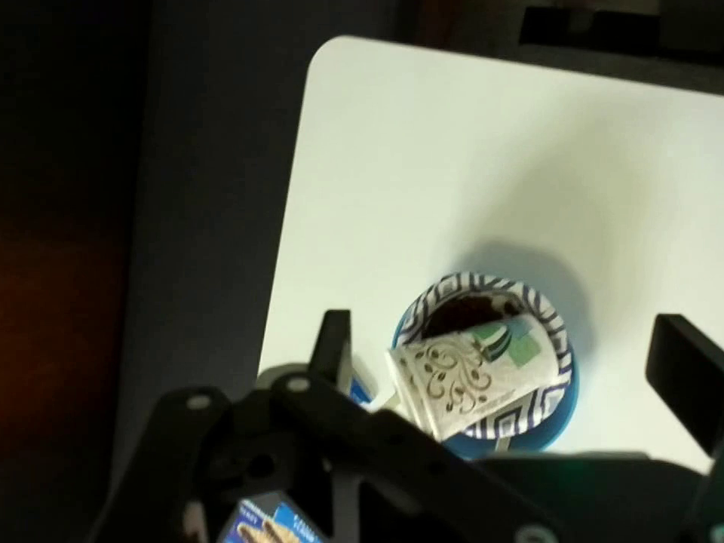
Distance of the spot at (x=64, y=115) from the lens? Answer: 98.0 cm
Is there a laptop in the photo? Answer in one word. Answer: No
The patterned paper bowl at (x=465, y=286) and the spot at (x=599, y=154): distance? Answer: 17.6 cm
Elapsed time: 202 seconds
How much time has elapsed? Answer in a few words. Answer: 202 seconds
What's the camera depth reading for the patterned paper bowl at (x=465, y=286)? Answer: 48.6 cm
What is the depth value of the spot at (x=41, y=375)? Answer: 109.1 cm
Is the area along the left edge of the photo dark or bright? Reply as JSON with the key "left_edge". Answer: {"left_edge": "dark"}
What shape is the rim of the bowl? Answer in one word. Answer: Round
